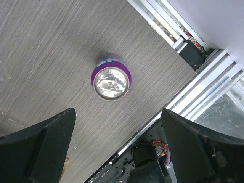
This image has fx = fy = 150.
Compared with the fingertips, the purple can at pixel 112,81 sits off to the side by 0.010 m left.
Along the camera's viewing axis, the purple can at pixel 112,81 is 0.226 m out.
